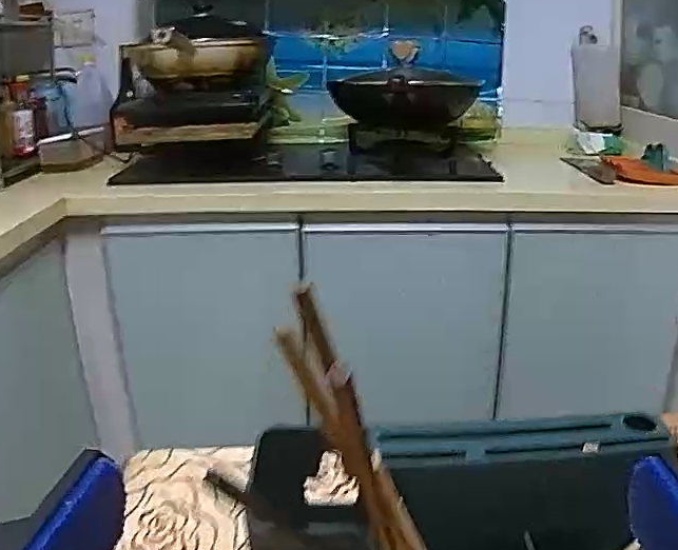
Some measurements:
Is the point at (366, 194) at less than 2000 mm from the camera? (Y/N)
Y
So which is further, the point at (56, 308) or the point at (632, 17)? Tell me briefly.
Looks like the point at (632, 17).
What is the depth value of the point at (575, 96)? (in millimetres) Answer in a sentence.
That's 1532 mm.
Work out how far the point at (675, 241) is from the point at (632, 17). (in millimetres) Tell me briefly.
Close to 645 mm.
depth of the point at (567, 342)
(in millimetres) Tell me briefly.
Estimated at 1184 mm.
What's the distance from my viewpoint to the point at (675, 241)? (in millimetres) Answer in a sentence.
The depth is 1109 mm.
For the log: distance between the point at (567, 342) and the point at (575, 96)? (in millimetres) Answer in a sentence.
I'd say 700 mm.
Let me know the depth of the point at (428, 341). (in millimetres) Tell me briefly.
Around 1187 mm.
